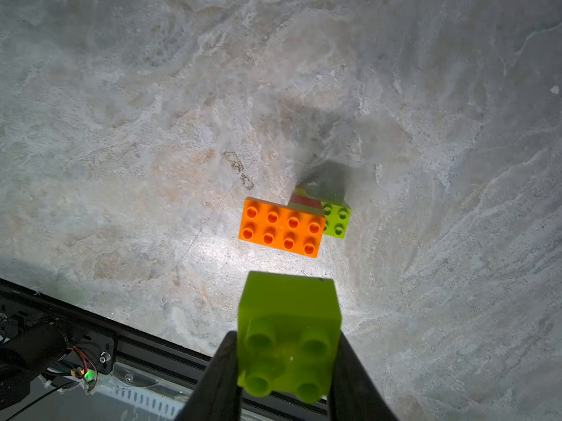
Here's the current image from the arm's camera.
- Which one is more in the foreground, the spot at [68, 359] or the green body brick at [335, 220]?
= green body brick at [335, 220]
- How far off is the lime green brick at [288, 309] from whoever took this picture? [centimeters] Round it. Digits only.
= 7
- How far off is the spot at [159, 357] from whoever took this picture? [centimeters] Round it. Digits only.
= 37
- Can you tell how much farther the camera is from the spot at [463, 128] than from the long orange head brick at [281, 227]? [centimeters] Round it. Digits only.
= 8
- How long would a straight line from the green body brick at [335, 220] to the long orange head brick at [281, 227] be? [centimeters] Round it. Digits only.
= 8
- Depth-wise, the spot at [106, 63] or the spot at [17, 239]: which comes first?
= spot at [106, 63]
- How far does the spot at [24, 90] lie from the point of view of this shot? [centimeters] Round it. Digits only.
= 30
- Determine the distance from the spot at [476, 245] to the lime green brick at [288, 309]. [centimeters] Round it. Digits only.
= 34
